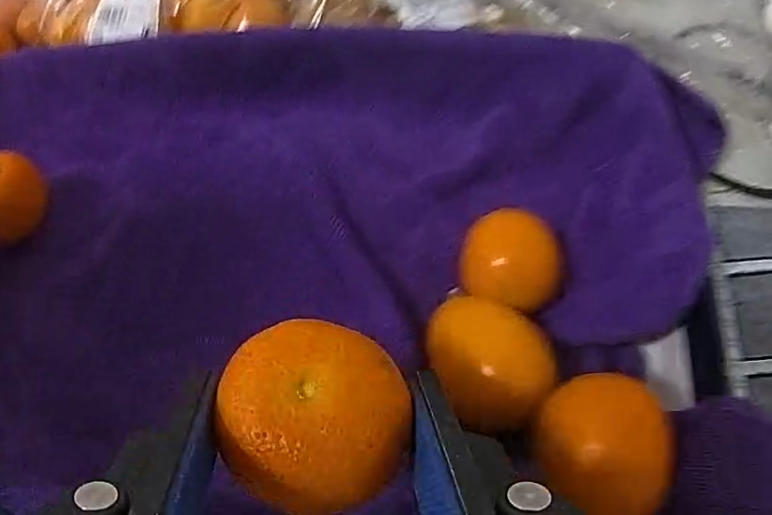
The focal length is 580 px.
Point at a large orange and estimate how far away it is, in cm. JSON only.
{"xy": [313, 403], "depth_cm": 10.2}
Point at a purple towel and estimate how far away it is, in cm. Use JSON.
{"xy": [235, 187], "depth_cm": 23.0}
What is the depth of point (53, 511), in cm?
7.1
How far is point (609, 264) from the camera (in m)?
0.166
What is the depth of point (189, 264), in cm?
20.8
